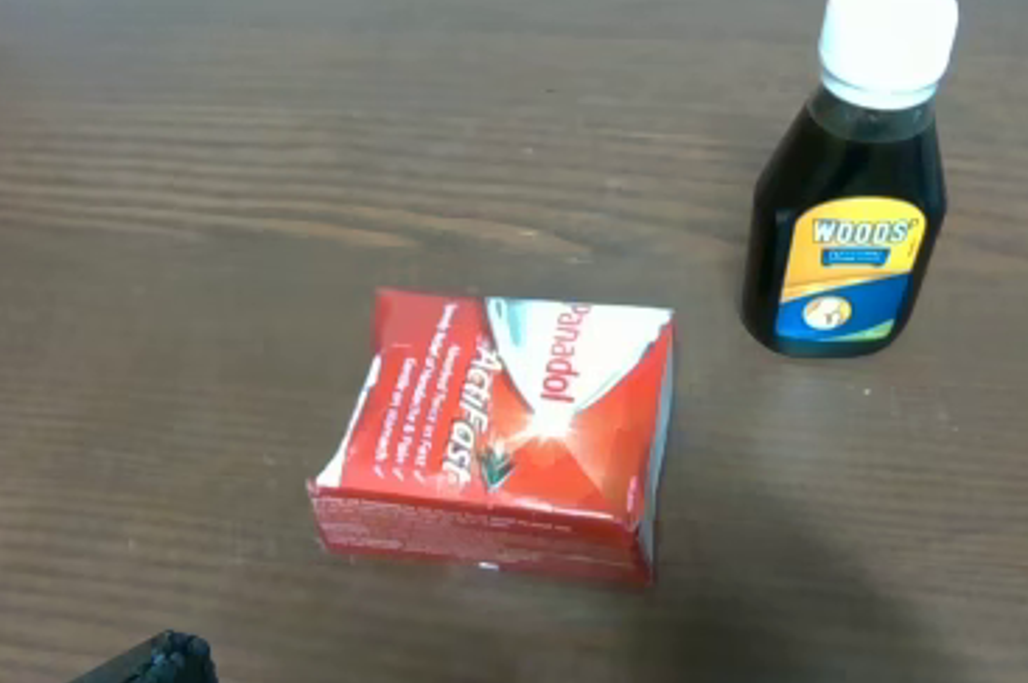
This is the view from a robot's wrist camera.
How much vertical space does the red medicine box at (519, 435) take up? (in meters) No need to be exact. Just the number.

0.04

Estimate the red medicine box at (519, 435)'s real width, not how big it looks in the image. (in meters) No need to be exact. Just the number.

0.08

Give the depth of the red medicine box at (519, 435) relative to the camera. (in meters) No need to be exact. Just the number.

0.22

